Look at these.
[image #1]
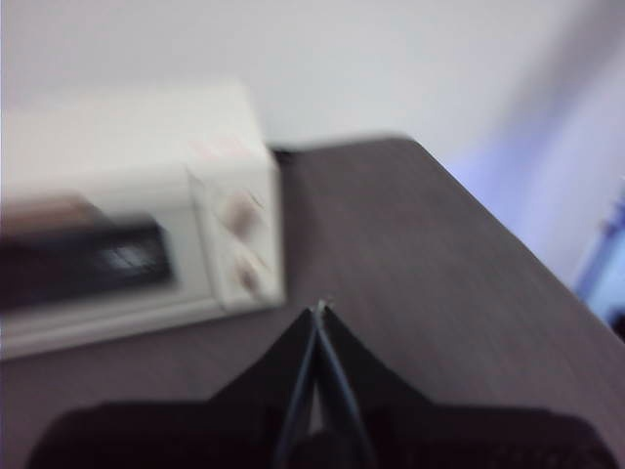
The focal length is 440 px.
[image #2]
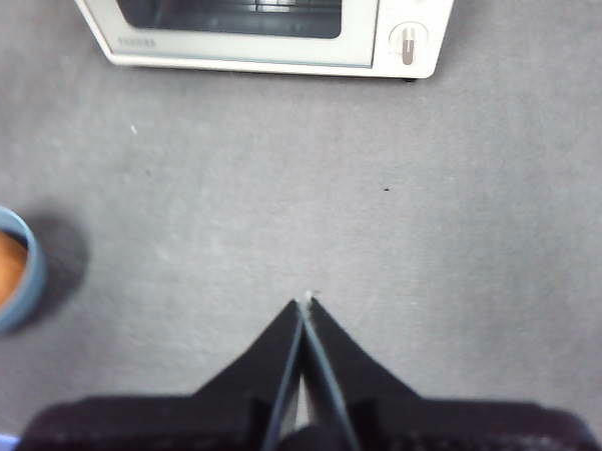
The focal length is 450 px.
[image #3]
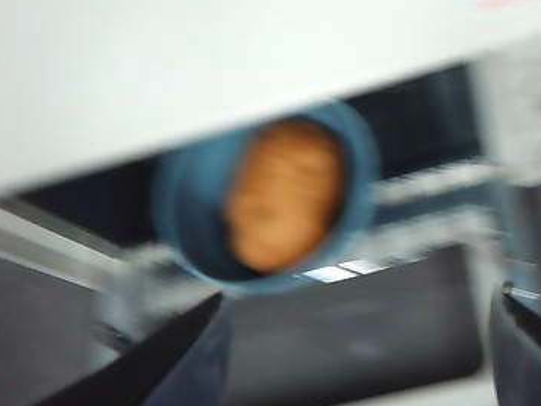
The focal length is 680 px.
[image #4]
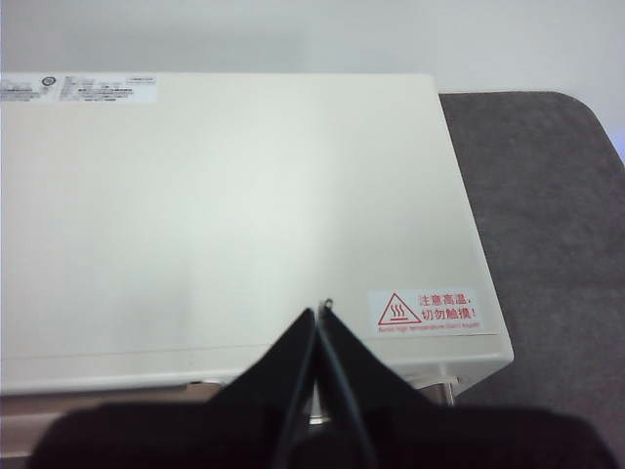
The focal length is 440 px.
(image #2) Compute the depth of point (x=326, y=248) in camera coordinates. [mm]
428 mm
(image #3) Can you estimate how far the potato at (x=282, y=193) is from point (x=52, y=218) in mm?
143 mm
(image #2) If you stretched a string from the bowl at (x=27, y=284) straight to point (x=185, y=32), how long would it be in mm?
287 mm
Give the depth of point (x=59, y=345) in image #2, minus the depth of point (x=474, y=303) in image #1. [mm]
-100 mm
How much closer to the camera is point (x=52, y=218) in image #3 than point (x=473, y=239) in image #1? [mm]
173 mm
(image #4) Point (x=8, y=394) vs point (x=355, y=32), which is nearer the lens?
point (x=8, y=394)
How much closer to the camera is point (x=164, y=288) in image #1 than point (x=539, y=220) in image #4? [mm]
85 mm
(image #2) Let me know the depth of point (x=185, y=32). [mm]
470 mm
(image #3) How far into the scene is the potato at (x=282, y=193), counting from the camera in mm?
363 mm
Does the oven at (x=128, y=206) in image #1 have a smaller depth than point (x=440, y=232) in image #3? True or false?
true
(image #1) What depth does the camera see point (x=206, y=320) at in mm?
476 mm
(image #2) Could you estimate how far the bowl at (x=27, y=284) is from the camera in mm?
367 mm
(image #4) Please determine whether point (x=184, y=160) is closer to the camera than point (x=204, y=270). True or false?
false
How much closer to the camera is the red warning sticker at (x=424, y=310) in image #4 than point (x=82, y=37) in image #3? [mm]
145 mm
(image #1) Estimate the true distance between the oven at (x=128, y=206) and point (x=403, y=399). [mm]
327 mm
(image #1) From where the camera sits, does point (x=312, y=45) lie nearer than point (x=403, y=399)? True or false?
false
